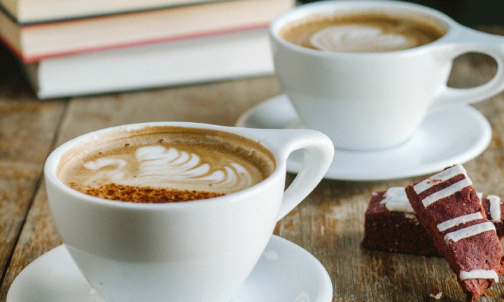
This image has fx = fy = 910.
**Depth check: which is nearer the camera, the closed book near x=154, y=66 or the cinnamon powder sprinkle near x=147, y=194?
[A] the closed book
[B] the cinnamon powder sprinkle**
[B]

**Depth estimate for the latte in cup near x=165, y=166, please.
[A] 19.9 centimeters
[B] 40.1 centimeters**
[B]

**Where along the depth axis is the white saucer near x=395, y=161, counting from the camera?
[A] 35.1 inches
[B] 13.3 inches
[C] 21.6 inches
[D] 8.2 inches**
[C]

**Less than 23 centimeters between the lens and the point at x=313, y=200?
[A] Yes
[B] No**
[B]

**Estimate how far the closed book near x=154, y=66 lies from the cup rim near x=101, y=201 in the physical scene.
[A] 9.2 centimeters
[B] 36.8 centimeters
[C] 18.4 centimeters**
[B]

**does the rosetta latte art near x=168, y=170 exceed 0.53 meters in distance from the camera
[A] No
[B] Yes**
[A]

